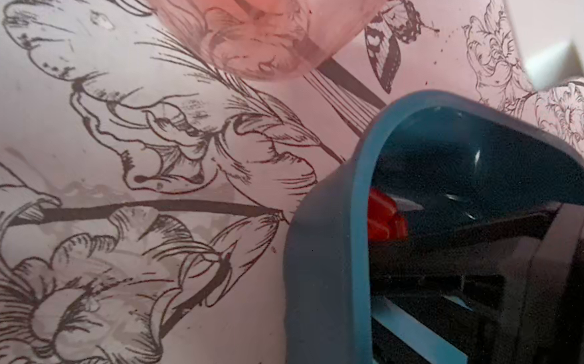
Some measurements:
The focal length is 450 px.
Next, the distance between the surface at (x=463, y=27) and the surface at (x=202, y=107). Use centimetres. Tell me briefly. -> About 18.3 cm, straight-line.
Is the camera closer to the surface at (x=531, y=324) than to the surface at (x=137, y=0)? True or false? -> True
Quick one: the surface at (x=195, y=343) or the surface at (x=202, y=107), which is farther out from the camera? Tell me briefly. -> The surface at (x=202, y=107), it's more distant.
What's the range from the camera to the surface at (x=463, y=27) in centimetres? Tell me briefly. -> Depth: 27.7 cm.
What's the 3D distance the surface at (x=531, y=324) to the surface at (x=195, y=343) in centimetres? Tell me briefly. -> Close to 10.6 cm.
